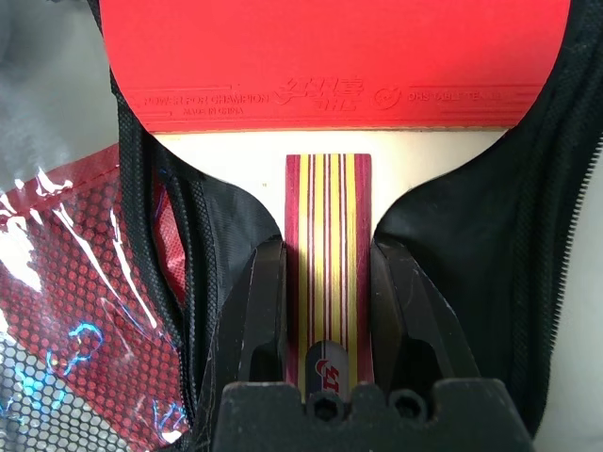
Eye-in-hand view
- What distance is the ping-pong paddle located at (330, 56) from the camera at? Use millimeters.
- 110 millimeters
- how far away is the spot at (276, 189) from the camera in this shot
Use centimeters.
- 12.3 centimeters
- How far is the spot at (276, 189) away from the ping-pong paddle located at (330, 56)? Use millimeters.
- 44 millimeters
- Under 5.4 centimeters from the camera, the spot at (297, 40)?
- nope
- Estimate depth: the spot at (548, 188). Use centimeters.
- 12.4 centimeters
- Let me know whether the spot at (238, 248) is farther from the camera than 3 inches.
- yep
